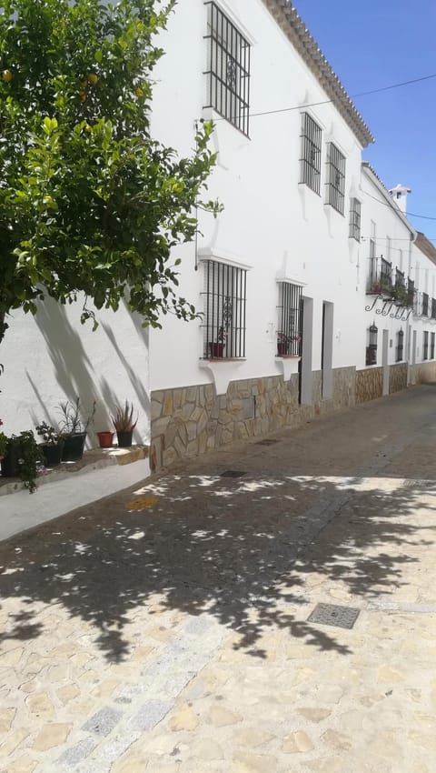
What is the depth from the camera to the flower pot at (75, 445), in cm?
562.1
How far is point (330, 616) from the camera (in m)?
3.40
